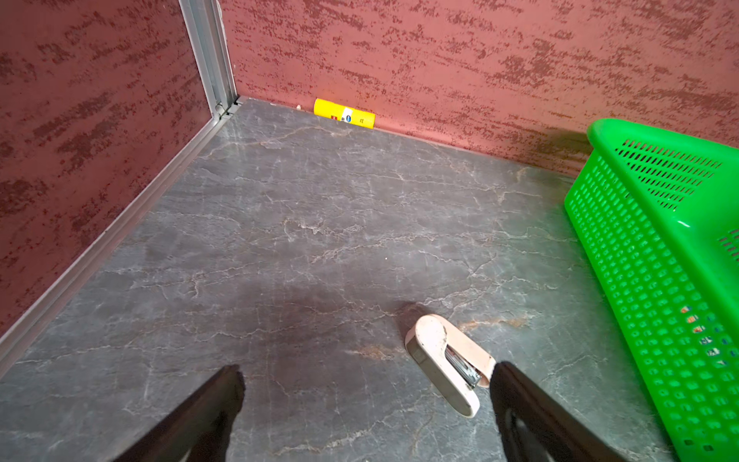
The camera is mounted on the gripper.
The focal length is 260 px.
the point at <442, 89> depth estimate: 39 centimetres
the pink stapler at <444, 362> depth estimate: 19 centimetres
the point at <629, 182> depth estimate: 24 centimetres
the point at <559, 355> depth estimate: 23 centimetres
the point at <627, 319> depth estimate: 24 centimetres
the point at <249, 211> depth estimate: 27 centimetres
